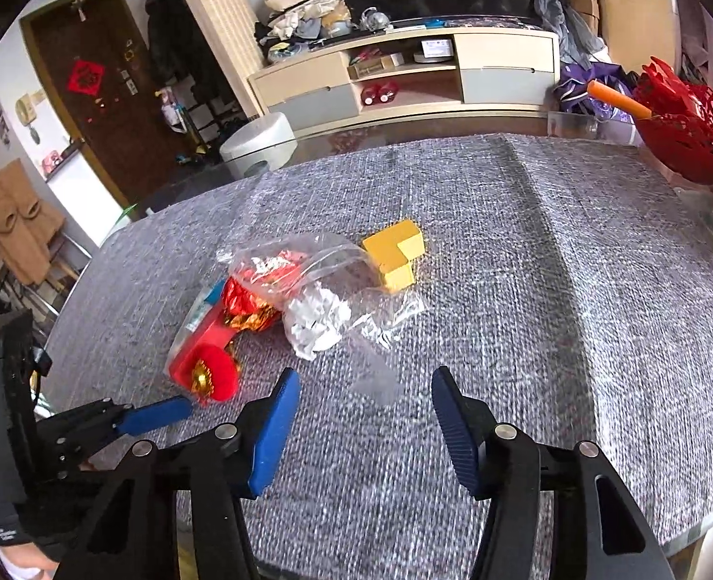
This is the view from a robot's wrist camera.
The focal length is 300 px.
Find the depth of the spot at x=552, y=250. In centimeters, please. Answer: 17.5
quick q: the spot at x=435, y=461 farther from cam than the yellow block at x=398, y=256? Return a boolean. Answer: False
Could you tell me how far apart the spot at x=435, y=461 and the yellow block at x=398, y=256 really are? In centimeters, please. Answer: 12.4
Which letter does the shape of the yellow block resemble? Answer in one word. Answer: L
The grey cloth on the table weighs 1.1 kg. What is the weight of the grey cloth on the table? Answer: 1.1 kg
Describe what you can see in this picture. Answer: Black gripper jaws with blue pads reach over a table with a grey woven cloth, where a yellow block sits beside a pile of clear plastic, crumpled white material and red items, with a TV cabinet and a brown door in the background.
